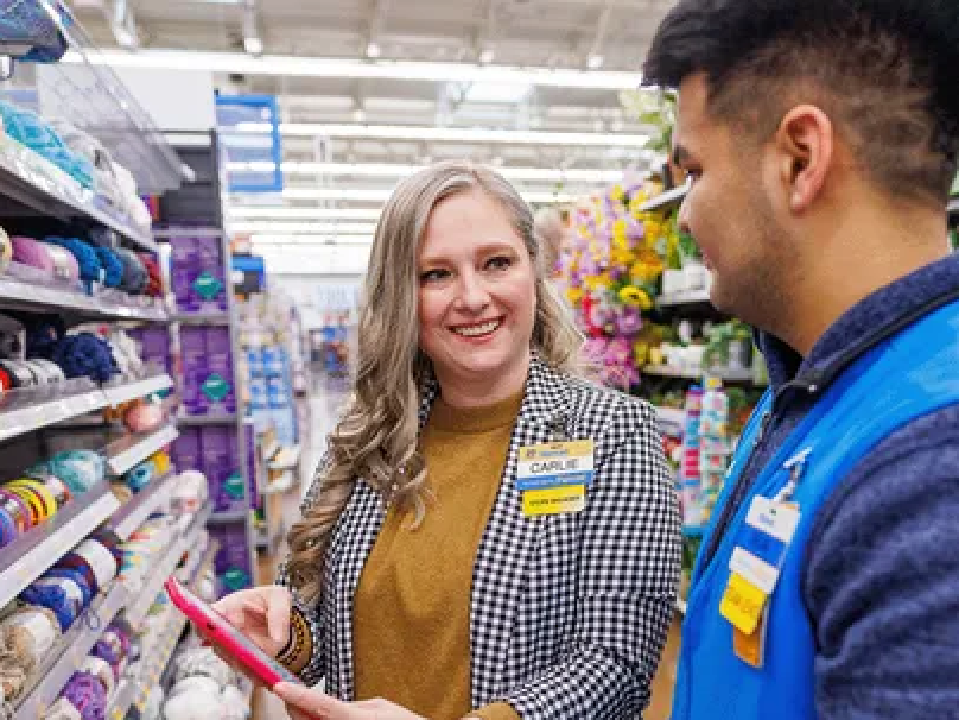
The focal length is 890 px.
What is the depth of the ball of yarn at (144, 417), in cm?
367.8
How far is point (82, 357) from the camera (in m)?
2.857
